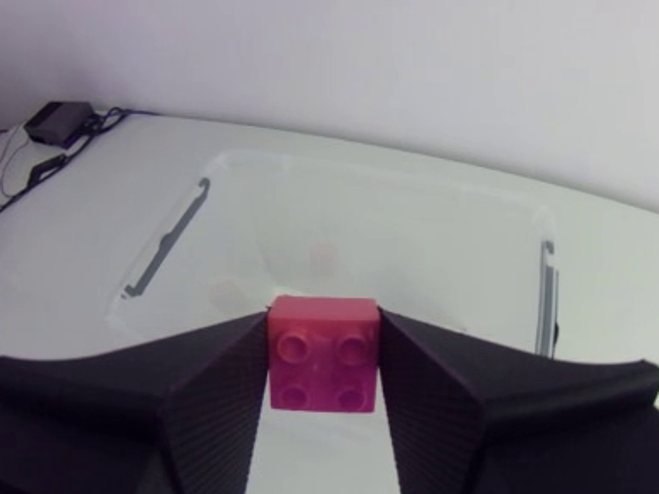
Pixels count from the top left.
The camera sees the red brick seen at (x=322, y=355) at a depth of 9.8 centimeters.
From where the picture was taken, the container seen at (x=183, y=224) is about 29.8 centimeters away.
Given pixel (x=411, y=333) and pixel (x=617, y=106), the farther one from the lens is pixel (x=617, y=106).
